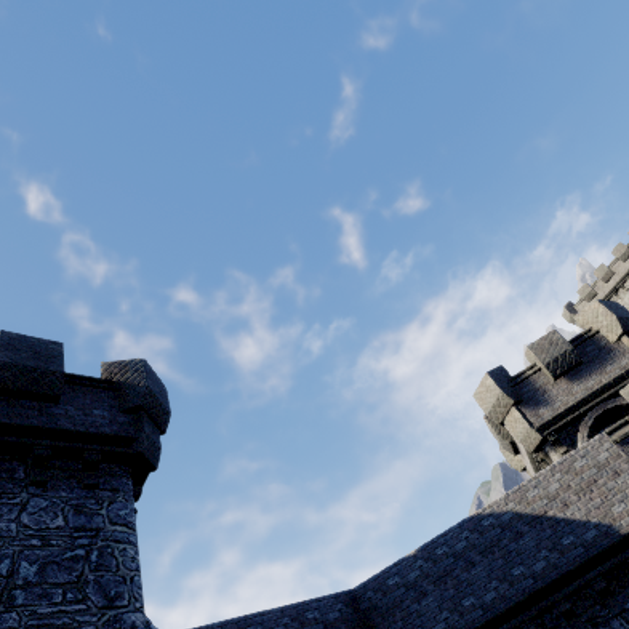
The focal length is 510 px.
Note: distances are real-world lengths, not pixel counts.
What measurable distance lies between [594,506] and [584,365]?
8324 mm

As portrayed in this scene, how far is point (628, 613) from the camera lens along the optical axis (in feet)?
33.3

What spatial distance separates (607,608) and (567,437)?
7.98m

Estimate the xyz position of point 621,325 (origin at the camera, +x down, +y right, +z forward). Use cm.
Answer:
(45, 1185, 1835)

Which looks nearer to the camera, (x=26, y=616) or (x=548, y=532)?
(x=26, y=616)

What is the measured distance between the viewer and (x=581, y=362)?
731 inches

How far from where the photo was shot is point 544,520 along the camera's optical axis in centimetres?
1196

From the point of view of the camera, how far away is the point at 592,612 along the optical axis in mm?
10509

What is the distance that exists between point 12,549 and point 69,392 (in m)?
4.26

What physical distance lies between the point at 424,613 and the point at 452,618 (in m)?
0.74

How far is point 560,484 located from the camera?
12.3 meters

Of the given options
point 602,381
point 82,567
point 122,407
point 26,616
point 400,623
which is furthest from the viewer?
point 602,381

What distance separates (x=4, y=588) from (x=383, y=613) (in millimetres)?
8513

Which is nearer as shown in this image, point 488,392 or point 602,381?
point 602,381

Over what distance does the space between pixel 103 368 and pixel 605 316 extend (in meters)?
17.8

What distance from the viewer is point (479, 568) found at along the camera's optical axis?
12.0m

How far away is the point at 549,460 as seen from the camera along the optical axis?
17735 millimetres

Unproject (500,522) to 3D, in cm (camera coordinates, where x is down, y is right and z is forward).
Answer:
(560, 499, 1251)

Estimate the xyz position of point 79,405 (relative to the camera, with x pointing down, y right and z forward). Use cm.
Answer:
(237, -564, 1331)

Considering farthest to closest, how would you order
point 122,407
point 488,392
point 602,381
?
1. point 488,392
2. point 602,381
3. point 122,407

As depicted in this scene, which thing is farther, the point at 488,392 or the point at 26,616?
the point at 488,392

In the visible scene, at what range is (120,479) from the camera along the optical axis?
41.2ft

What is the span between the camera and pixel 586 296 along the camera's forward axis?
50953mm
